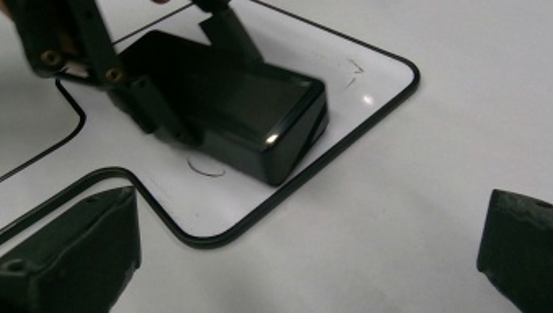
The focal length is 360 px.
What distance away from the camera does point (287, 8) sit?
0.283m

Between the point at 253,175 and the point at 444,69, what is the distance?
130mm

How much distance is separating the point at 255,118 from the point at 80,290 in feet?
0.345

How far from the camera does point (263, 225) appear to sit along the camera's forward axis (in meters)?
0.155

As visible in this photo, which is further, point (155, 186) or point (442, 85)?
point (442, 85)

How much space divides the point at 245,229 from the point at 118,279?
79 mm

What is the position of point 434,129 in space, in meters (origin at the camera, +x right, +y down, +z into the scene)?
(0.079, -0.013, 0.178)

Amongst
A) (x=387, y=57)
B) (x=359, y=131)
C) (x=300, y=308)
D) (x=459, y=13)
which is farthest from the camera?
(x=459, y=13)

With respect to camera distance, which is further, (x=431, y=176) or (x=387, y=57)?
(x=387, y=57)

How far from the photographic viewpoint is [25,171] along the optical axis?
19.4 centimetres

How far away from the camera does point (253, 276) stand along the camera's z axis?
0.459ft

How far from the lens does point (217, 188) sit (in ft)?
0.550

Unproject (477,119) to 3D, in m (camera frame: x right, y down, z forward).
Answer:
(0.100, -0.018, 0.178)

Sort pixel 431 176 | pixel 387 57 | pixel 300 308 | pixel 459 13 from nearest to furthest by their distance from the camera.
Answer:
pixel 300 308
pixel 431 176
pixel 387 57
pixel 459 13

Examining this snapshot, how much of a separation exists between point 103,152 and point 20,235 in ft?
0.186

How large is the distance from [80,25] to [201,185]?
83mm

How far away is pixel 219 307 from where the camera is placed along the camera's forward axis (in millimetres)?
134

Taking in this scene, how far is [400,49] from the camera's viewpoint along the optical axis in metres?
0.227

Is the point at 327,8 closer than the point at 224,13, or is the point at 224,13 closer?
the point at 224,13

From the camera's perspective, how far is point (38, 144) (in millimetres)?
214

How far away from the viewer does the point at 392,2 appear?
0.267 metres

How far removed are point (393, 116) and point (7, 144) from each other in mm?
233

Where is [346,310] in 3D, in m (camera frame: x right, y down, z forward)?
(0.025, 0.056, 0.126)
